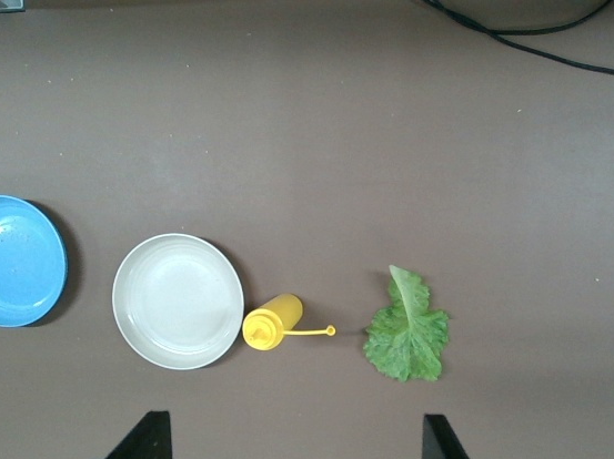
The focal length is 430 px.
### Would shifting the gripper slightly rightward, as seen by the camera, bring it nearer to the yellow squeeze bottle at (x=271, y=322)?
No.

### Would the lettuce leaf be on the right or left hand side of a person facing the camera head-on?
Left.

### Say the lettuce leaf is blown leftward. Does it drift toward the middle or the edge of the image?
The middle.

